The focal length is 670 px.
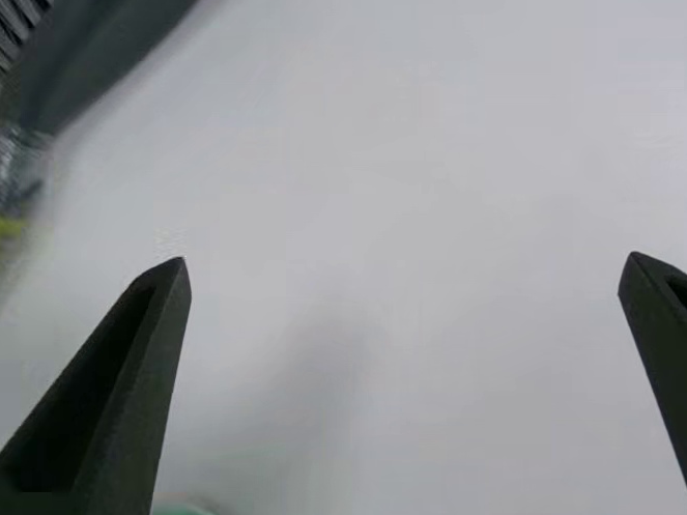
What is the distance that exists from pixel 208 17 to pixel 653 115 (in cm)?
16.8

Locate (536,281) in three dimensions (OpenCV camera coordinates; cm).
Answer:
(7.0, 0.9, 24.1)

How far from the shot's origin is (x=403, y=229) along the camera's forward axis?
24.9 cm

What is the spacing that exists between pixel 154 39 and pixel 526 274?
0.533ft

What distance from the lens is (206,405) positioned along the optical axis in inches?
10.13

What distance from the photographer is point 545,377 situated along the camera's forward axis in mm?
239

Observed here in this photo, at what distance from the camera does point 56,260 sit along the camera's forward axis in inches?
10.57

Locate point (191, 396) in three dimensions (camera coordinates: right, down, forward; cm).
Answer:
(-5.9, 5.4, 25.8)

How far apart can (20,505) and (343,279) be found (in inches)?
7.26

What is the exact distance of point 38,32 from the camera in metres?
0.23

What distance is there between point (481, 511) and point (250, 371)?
0.10 meters

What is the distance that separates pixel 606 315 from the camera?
237mm

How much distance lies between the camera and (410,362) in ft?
0.81

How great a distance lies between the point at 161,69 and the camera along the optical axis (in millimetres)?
265

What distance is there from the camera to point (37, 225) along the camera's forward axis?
270 mm

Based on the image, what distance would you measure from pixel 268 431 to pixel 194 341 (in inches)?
1.78

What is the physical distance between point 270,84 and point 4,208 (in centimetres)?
10.7

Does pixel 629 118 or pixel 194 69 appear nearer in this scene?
pixel 629 118

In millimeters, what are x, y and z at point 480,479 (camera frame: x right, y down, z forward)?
(51, 82, 241)
